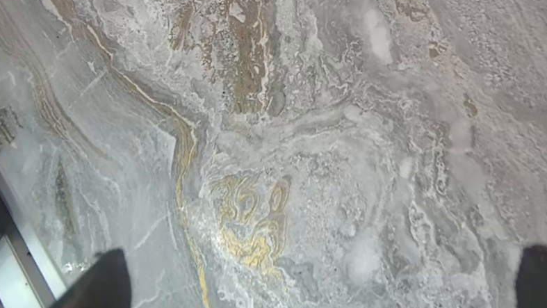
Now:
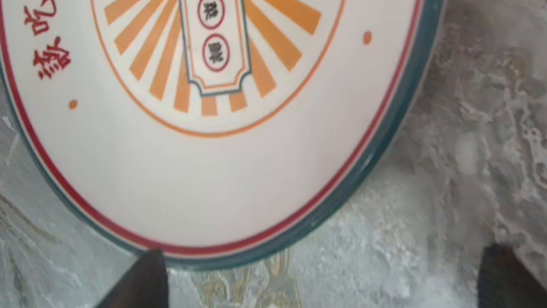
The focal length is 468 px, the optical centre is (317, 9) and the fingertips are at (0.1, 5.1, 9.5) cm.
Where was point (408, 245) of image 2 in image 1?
[361, 208]
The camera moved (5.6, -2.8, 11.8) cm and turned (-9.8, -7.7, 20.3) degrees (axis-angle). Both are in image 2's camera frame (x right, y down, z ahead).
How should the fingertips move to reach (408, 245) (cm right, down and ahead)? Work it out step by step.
Same point in image 1: (361, 208)
Lens distortion: small
With the camera's turn undone = (361, 208) rotated by (9.8, 7.7, -20.3) degrees = (472, 88)
Parallax in y = 88 − 245 = -157 px
Pixels from centre = 88 − 9 = 79 px
Depth = (focal length × move down − pixels from centre × move ahead) ÷ parallax = (468 × (-2.8) − 79 × 11.8) ÷ (-157) = (-1310.4 − 932.2) ÷ (-157) = -2242.6 ÷ (-157) = 14.3 cm
Right of the camera ≈ 2.8 cm
Down from the camera ≈ 6.7 cm
From the fingertips = (right, down, depth) − fingertips = (2.8, 6.7, 14.3) − (0.1, 5.1, 9.5) = (2.7, 1.6, 4.8) cm
Between the fingers? no
